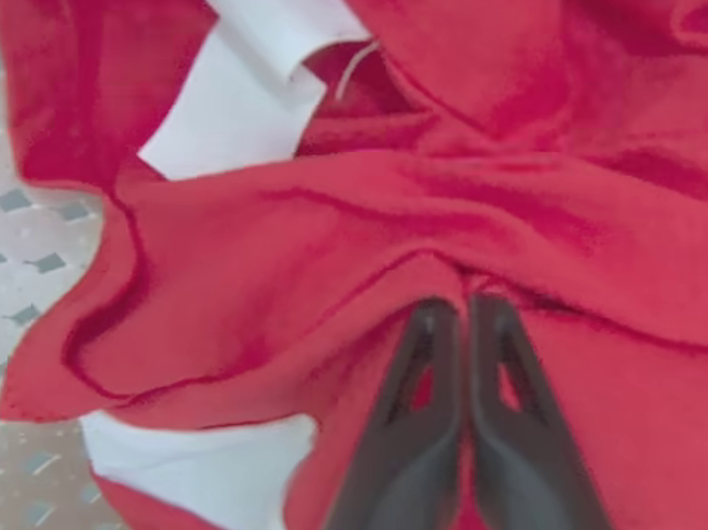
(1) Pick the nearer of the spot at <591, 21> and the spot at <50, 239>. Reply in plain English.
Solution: The spot at <591, 21> is in front.
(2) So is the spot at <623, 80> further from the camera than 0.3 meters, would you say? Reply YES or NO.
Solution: NO.
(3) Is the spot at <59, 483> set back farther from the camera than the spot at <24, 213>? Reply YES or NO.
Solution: YES.
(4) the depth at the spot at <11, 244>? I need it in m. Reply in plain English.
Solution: 0.152 meters, roughly.
